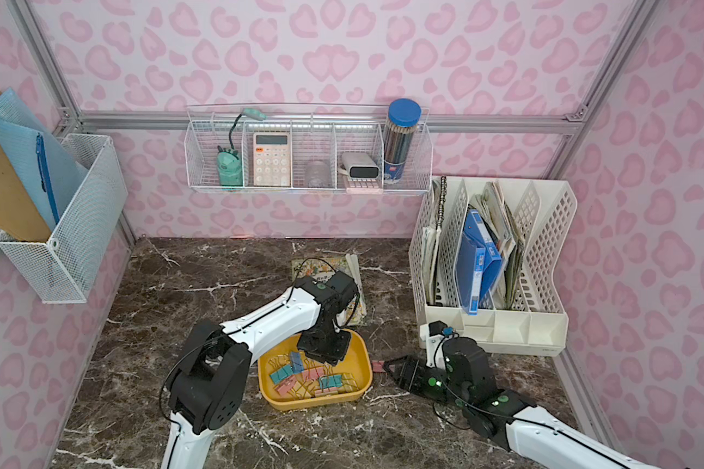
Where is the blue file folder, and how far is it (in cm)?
(478, 264), 88.3 cm
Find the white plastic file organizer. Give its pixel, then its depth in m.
(485, 266), 0.885 m
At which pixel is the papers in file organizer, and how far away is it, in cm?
(490, 206), 96.8 cm
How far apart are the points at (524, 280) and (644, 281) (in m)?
0.295
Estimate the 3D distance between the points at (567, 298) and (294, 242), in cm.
75.3
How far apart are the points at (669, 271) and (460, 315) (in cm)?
38.9
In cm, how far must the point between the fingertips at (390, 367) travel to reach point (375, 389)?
10.4
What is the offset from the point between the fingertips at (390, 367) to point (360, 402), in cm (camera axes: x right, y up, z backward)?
-5.4, -9.2, -5.6
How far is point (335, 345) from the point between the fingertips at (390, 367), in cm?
12.9
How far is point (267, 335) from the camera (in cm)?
58.4
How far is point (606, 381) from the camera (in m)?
0.936
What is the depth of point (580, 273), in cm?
101.9
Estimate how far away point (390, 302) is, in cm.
107.9
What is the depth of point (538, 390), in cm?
92.1
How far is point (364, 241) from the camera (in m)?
1.229
